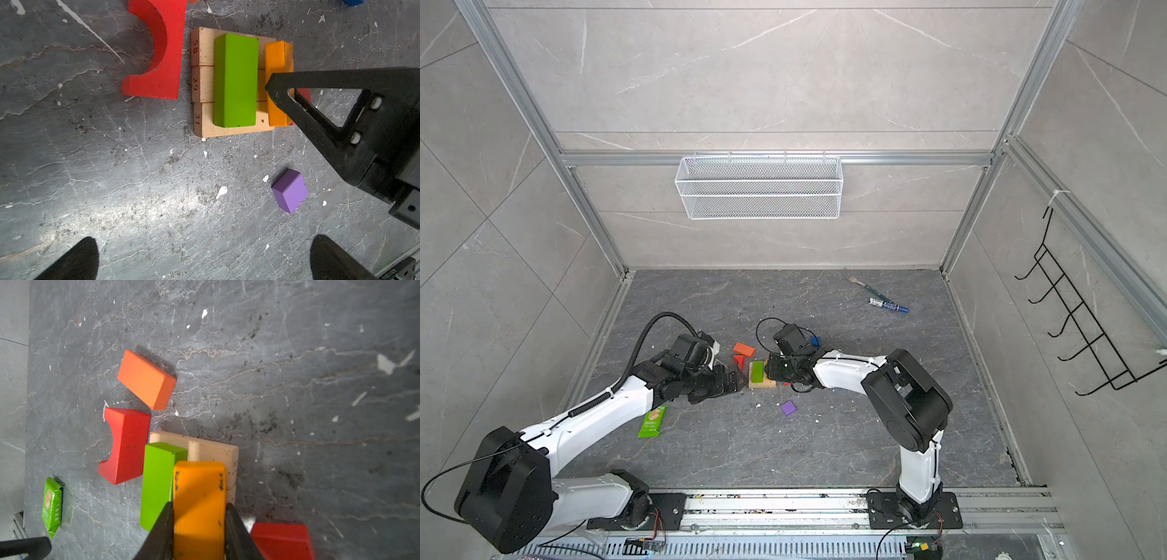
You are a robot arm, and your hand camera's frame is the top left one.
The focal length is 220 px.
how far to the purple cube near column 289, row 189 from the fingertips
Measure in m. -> 0.148
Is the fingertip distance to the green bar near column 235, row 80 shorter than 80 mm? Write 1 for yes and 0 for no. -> 0
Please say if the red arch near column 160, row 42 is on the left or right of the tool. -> left
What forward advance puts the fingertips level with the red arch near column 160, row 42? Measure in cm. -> 8.3
